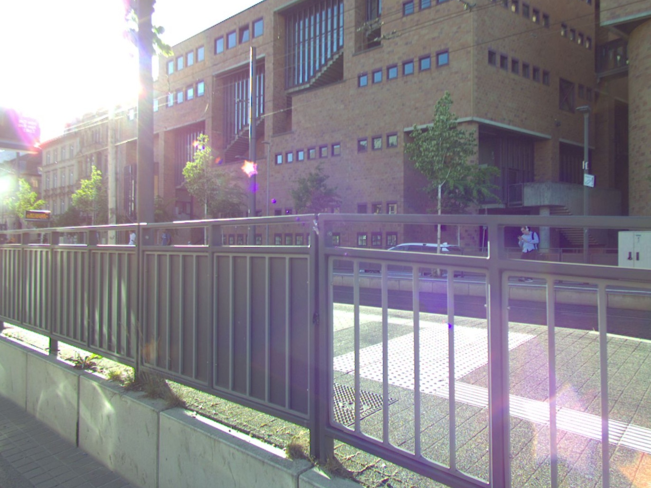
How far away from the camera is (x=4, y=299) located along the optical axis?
4.59 m

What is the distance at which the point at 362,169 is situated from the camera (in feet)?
107

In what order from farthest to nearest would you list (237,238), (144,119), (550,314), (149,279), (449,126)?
(149,279)
(449,126)
(550,314)
(144,119)
(237,238)

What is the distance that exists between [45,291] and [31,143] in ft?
21.9

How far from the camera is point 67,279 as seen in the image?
11.4 ft

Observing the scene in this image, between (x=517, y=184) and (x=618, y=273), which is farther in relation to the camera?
(x=517, y=184)

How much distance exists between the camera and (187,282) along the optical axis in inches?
635

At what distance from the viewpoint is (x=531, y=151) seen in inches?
1310

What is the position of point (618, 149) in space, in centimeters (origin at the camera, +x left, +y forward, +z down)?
(-2556, 4153, -804)

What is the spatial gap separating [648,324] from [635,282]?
4595mm

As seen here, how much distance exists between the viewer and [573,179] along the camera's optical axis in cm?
3669

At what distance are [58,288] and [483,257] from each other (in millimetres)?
12954

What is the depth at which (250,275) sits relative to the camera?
17.1 m

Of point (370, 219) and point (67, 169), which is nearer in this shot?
point (370, 219)

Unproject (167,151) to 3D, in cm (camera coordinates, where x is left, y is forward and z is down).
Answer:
(1680, 4988, -955)

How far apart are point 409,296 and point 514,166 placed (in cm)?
2349

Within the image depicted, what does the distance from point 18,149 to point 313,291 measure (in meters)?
7.59

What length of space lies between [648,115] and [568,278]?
17475mm

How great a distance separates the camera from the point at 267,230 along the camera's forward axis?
115 feet

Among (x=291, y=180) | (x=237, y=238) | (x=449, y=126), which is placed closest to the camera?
(x=237, y=238)

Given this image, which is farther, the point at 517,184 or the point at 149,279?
the point at 517,184

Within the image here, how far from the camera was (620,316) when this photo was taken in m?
8.66

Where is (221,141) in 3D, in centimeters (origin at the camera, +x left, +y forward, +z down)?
(991, 4493, -954)
